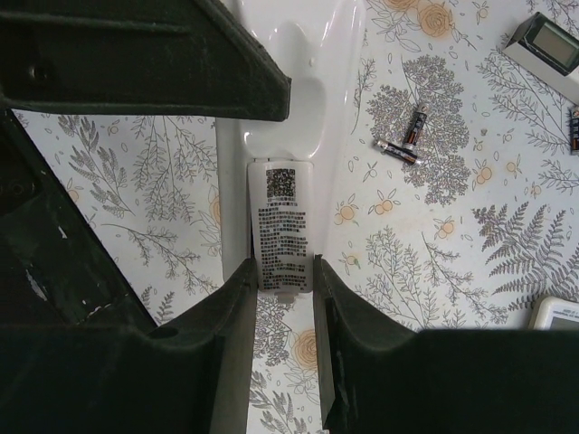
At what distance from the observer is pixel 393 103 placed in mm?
309

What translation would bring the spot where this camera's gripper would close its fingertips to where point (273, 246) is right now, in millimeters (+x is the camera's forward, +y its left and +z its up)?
(-11, 5, 9)

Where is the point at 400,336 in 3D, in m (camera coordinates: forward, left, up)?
(0.070, -0.022, -0.023)

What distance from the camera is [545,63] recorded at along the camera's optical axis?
0.293m

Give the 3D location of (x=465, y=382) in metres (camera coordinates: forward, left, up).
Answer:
(0.031, -0.015, -0.014)

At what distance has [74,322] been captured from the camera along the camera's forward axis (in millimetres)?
311

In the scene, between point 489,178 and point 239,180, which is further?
point 489,178

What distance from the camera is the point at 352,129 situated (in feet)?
1.014

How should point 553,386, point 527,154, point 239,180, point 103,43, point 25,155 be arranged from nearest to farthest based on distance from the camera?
point 553,386 < point 103,43 < point 239,180 < point 25,155 < point 527,154

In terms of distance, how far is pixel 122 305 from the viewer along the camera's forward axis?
0.313 meters

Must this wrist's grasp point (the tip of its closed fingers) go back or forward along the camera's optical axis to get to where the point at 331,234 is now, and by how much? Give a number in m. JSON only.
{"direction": "forward", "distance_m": 0.166}

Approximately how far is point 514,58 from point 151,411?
1.239ft

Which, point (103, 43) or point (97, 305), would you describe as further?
point (97, 305)

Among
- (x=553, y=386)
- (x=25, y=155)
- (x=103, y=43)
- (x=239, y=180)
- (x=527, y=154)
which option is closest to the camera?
(x=553, y=386)

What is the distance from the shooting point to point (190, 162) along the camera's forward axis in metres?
0.303

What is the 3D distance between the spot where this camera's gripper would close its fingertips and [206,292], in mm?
186

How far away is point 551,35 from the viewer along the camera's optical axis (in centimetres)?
28.7

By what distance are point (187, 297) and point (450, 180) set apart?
0.257 meters

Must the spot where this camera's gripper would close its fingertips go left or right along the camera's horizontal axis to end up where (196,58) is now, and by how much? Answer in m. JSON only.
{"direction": "left", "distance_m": 0.026}

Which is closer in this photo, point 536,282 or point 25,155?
point 25,155

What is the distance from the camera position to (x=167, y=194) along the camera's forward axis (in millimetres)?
305

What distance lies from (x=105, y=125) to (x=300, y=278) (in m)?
0.243

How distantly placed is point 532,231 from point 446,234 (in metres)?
0.083

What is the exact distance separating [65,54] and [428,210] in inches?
11.50

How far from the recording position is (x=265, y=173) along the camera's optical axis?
127mm

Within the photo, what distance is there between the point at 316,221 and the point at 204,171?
7.42 inches

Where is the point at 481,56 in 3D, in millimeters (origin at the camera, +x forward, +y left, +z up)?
(310, -169, 145)
